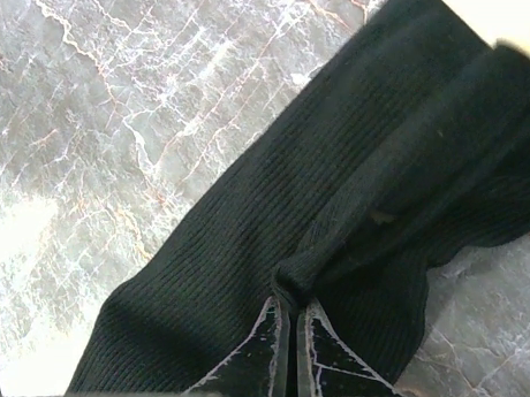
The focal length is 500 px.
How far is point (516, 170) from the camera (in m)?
0.134
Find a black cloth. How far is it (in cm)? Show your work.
Location: (419, 159)
Edges: (235, 162), (420, 342)
Size in the image = √((420 - 235)² + (342 - 162)²) = 258 px
Actual size ≈ 7.7 cm
Depth = focal length · actual size / size in the image = 500 · 7.7 / 258 = 14.9 cm
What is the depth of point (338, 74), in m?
0.148
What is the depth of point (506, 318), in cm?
13.7
